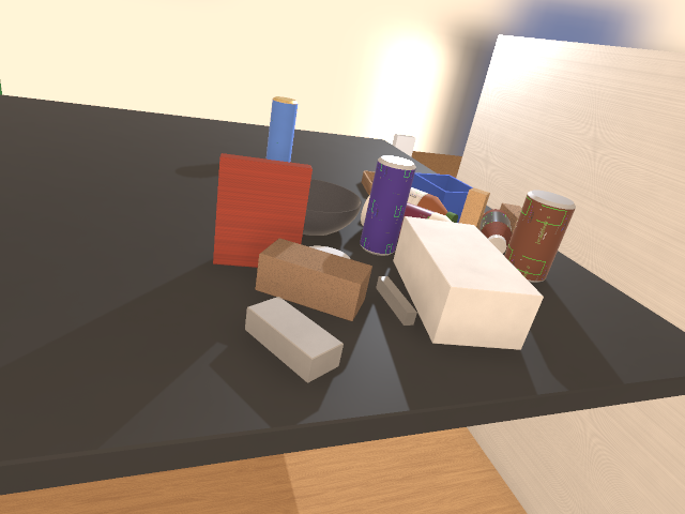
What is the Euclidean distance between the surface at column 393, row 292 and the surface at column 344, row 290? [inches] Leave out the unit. 3.0
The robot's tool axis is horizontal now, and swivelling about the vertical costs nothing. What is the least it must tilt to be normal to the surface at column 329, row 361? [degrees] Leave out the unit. 0
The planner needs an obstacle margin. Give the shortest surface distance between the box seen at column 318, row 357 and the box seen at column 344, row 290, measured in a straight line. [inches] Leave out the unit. 1.5
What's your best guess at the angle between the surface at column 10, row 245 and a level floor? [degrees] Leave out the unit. 0
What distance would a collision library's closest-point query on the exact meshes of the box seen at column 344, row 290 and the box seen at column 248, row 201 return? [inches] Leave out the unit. 0.3
